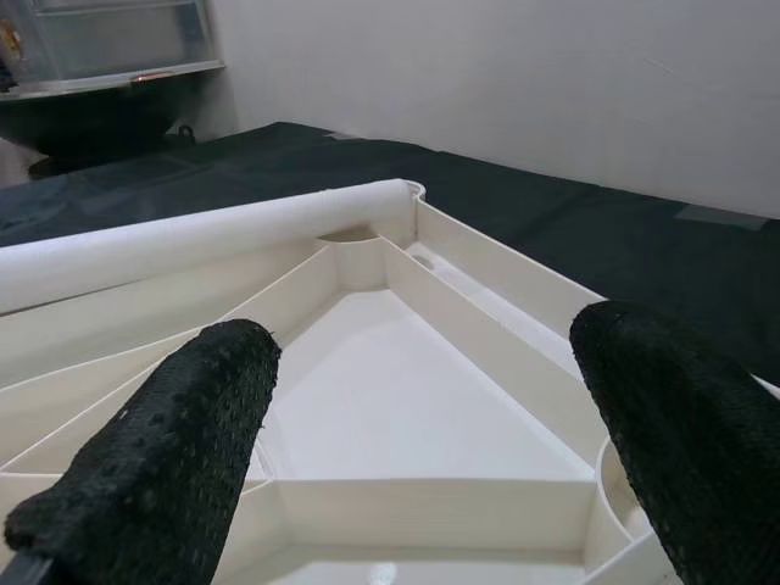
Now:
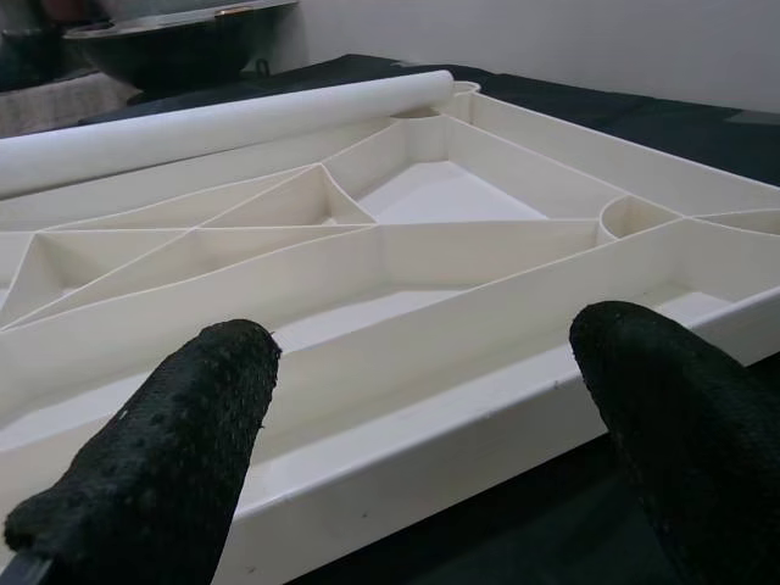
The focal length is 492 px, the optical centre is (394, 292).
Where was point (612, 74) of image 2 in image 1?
[555, 159]
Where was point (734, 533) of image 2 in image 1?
on the gripper
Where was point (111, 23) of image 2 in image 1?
[13, 83]
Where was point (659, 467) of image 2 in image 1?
on the gripper
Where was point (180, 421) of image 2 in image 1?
on the gripper
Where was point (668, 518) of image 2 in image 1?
on the gripper
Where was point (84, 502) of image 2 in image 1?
on the gripper
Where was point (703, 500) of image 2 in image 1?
on the gripper
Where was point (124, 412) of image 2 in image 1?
on the gripper
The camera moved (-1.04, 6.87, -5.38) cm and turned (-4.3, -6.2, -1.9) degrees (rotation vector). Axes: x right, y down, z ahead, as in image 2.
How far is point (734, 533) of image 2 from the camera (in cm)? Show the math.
In image 1: it moves with the camera, so can't triangulate
Estimated depth ≈ 6.0 cm
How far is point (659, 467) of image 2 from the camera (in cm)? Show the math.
In image 1: it moves with the camera, so can't triangulate
Estimated depth ≈ 7.1 cm
